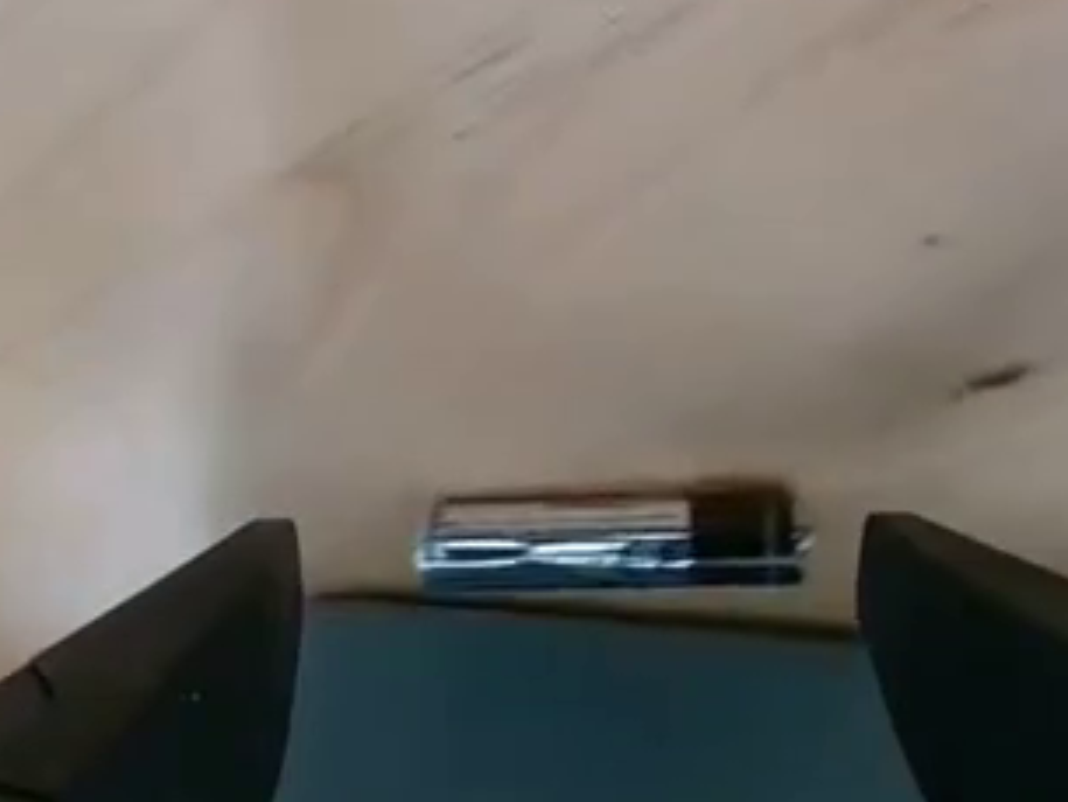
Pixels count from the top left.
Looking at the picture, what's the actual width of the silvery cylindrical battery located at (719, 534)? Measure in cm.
1.1 centimetres
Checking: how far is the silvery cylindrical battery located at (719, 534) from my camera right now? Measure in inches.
5.0 inches
